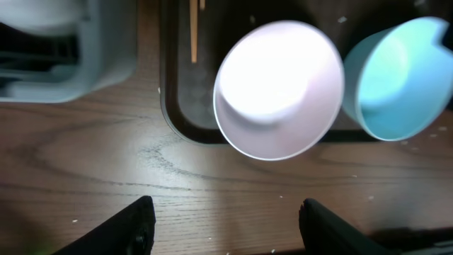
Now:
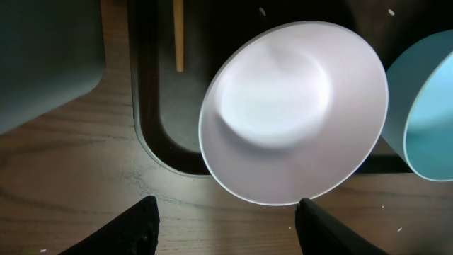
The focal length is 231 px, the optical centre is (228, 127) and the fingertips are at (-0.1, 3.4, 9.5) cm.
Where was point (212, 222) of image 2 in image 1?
[217, 192]
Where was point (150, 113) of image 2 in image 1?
[170, 95]
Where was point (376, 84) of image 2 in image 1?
[333, 69]
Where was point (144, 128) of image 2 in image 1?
[167, 106]
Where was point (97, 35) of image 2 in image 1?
[134, 36]
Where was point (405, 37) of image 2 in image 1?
[353, 38]
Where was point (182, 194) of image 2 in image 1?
[192, 166]
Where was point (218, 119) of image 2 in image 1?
[223, 101]
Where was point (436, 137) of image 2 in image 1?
[386, 113]
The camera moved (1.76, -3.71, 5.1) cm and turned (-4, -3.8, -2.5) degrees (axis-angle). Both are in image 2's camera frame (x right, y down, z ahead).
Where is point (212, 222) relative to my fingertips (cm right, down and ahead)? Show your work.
Same point in image 1: (217, 192)
Lens distortion: small
With the camera's turn undone = (217, 192) rotated by (4, 3.8, 2.5) degrees = (230, 175)
Parallax in y = 175 - 222 = -47 px
Pixels from centre = 175 - 127 = 48 px
Depth = (focal length · move down - pixels from centre · move ahead) / parallax = (231 · (-3.71) - 48 · 5.1) / (-47) = (-857.01 - 244.8) / (-47) = -1101.81 / (-47) = 23.4 cm
Right of the camera = (x - centre x) · depth / focal length = (212 - 228) · 23.4 / 231 = -1.6 cm
Down from the camera = (y - centre y) · depth / focal length = (222 - 127) · 23.4 / 231 = 9.6 cm
From the fingertips = (right, down, depth) - fingertips = (-1.6, 9.6, 23.4) - (-0.1, 3.4, 9.5) = (-1.5, 6.2, 13.9) cm
Would the fingertips close on that exact spot? no
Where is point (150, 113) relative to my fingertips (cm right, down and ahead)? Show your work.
Same point in image 1: (170, 95)
Lens distortion: small
With the camera's turn undone = (170, 95) rotated by (4, 3.8, 2.5) degrees = (187, 77)
Parallax in x = 187 - 150 = 37 px
Pixels from centre = 187 - 228 = -41 px
Depth = (focal length · move right - pixels from centre · move ahead) / parallax = (231 · 1.76 - (-41) · 5.1) / 37 = (406.56 - (-209.1)) / 37 = 615.66 / 37 = 16.6 cm
Right of the camera = (x - centre x) · depth / focal length = (150 - 228) · 16.6 / 231 = -5.6 cm
Down from the camera = (y - centre y) · depth / focal length = (113 - 127) · 16.6 / 231 = -1.0 cm
From the fingertips = (right, down, depth) - fingertips = (-5.6, -1.0, 16.6) - (-0.1, 3.4, 9.5) = (-5.5, -4.4, 7.1) cm
Would the fingertips close on that exact spot? no
